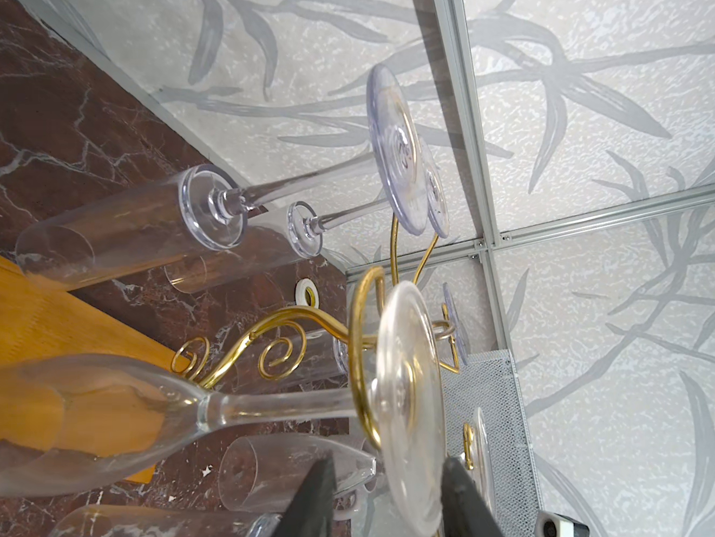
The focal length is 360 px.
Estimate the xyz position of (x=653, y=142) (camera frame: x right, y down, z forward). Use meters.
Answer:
(0.534, -0.212, 0.611)

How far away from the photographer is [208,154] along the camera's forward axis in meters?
0.583

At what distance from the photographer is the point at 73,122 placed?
394mm

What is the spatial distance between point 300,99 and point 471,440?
18.48 inches

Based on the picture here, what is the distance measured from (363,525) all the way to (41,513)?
2.167 feet

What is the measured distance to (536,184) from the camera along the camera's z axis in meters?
0.713

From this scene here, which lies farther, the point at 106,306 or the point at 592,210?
the point at 592,210

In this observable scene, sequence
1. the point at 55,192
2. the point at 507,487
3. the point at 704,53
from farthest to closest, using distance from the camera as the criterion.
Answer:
the point at 507,487
the point at 704,53
the point at 55,192

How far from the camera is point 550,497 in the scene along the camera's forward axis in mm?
680

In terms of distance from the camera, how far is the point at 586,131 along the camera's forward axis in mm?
589

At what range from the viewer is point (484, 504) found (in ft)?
0.241

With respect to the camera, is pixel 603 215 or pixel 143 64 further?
pixel 603 215

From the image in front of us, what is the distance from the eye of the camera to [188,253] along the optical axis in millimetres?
201

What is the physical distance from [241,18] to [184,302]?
323mm

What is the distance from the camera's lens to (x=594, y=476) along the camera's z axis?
662mm

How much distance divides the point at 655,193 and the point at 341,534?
3.057 ft

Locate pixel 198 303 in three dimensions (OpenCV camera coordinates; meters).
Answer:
(-0.206, 0.043, 0.497)

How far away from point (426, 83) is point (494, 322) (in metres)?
0.517

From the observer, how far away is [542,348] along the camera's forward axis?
77.4 cm

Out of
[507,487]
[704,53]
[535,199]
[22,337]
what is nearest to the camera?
[22,337]

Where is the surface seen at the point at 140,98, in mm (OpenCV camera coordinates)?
(-276, -204, 494)

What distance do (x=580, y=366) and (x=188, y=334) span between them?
2.424ft

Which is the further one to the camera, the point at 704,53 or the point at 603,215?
the point at 603,215
